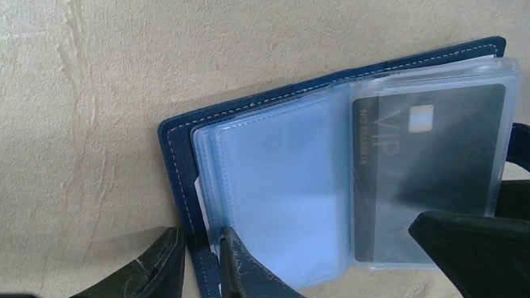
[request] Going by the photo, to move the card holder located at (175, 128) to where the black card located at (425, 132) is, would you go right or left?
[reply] right
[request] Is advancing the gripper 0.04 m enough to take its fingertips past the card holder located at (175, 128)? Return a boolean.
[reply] true
